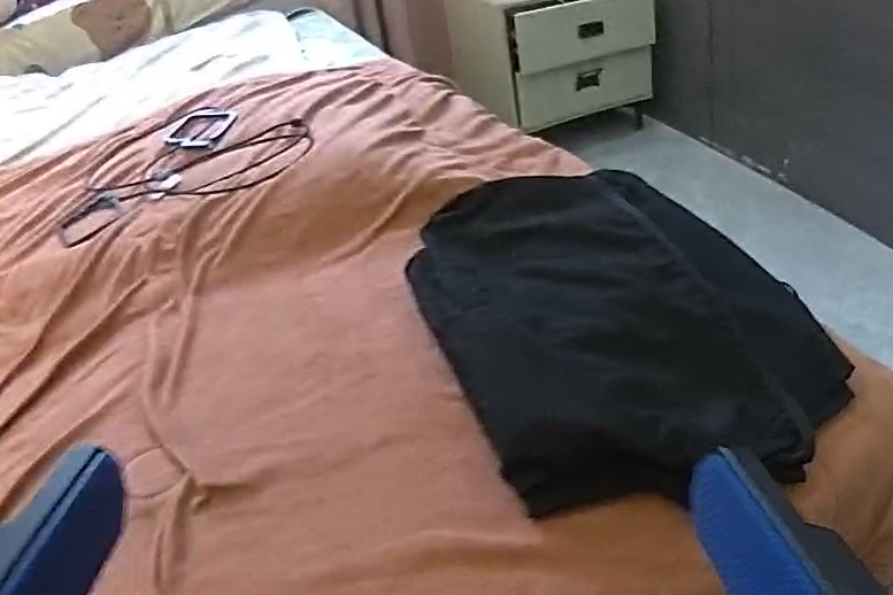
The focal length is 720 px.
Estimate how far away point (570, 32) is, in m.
1.535
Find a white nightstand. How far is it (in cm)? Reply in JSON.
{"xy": [547, 59], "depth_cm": 154.4}
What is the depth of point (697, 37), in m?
1.521
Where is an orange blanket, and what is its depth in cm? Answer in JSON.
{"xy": [331, 593], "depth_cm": 37.1}
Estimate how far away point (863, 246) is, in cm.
116.6
